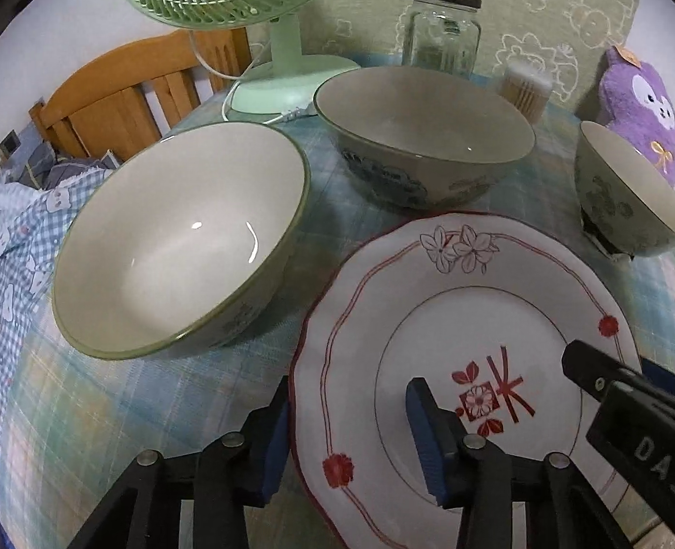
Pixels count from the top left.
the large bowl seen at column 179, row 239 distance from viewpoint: 5.8 inches
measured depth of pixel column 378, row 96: 6.8 inches
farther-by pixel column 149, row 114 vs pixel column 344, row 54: 6.4 inches
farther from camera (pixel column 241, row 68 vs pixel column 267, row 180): pixel column 241, row 68
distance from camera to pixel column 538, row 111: 9.0 inches
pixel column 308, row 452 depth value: 3.4 inches
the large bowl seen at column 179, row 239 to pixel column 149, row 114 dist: 24.7 inches
